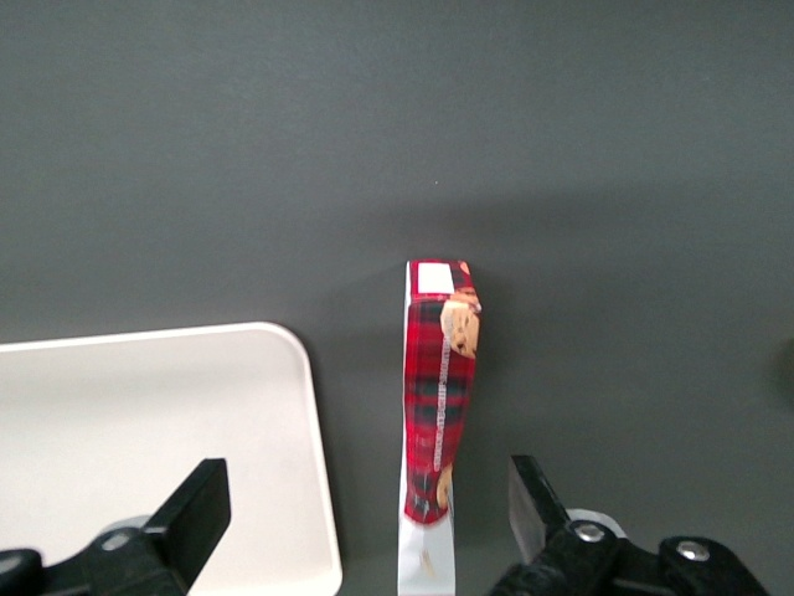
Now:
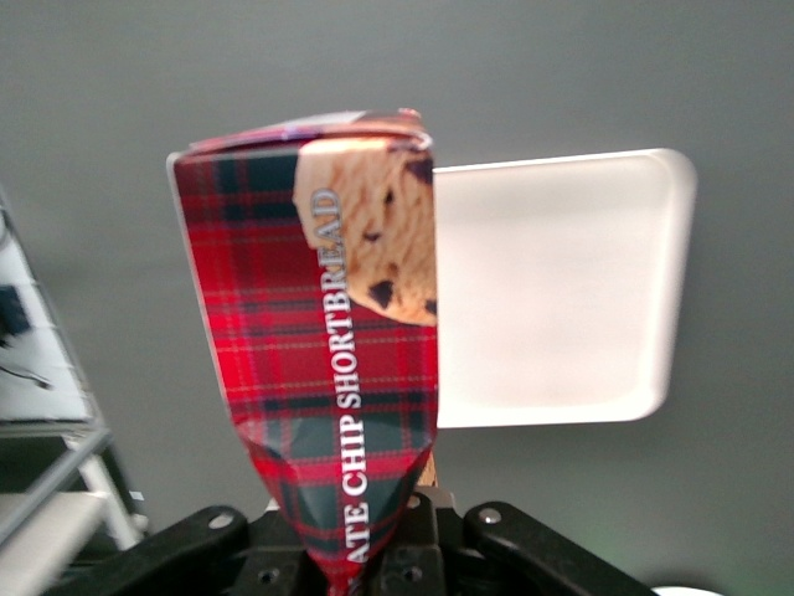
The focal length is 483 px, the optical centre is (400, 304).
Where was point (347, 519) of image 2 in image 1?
moved
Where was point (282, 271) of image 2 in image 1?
moved
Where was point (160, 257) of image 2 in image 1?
out of view
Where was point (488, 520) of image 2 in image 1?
on the gripper
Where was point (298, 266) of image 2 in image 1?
moved
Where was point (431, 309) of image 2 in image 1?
moved
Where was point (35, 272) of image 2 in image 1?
out of view
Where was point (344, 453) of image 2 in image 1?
moved
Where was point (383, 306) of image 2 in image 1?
moved
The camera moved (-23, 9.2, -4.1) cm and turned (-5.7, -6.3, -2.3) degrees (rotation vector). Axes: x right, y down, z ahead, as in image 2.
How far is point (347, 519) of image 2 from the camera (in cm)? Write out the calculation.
In image 1: it moved, so can't triangulate
Depth by eye ≈ 8.5 cm
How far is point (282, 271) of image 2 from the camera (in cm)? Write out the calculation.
In image 1: it moved, so can't triangulate
Depth by eye ≈ 7.6 cm
